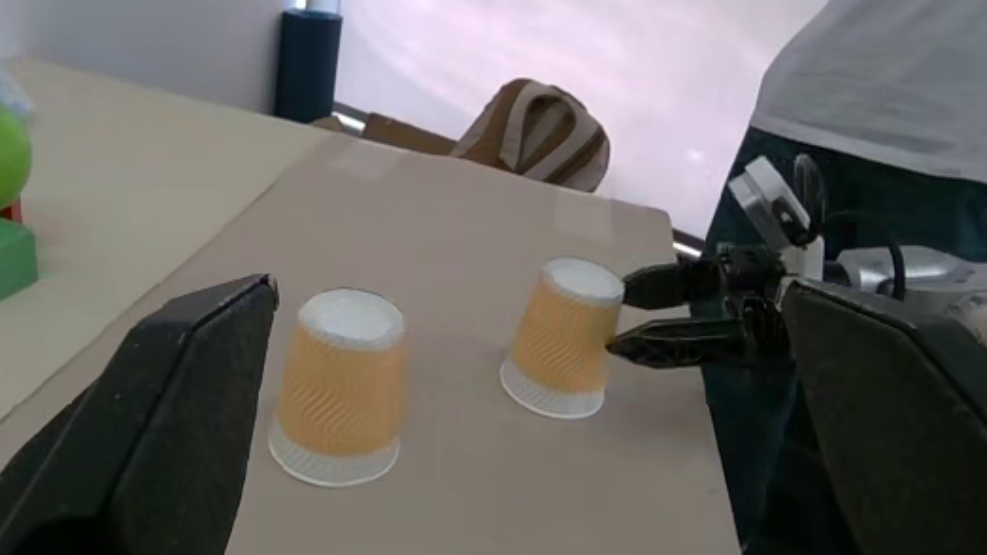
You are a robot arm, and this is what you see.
the cup at x=553, y=370 width: 5.3 centimeters
the cup at x=553, y=370 max extent: 10.1 centimeters
the cup at x=553, y=370 distance from lens: 46.1 centimeters
